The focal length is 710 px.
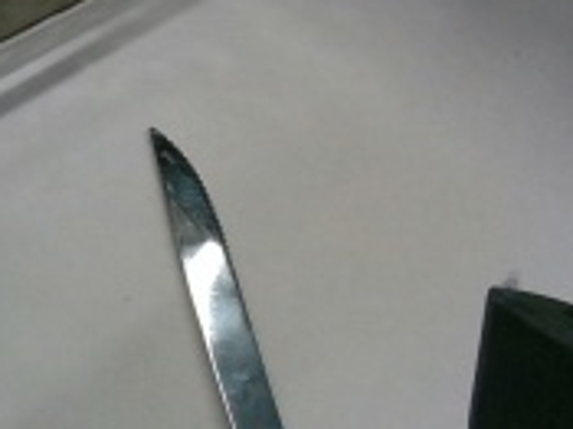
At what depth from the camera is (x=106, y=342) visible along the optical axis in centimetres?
18.6

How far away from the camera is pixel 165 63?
0.253 m

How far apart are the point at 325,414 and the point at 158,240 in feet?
0.226

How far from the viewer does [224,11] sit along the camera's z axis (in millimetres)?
278

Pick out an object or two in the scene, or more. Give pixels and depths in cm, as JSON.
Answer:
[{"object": "knife", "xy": [247, 410], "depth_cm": 18.2}]

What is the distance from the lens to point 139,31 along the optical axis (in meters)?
0.259

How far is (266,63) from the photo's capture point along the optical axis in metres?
0.268

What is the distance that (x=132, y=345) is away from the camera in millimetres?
188

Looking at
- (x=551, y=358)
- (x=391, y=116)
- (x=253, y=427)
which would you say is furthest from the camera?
(x=391, y=116)

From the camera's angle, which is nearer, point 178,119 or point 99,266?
point 99,266

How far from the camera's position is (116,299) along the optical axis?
0.194 meters

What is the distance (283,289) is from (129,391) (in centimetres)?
5.7

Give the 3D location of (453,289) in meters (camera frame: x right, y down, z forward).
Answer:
(0.050, 0.024, 0.232)

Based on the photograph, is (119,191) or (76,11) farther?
(76,11)

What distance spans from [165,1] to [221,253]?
112mm

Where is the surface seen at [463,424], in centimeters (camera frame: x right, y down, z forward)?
(4.8, 5.9, 20.5)

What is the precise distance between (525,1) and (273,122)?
0.148 meters

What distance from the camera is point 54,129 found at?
222 mm
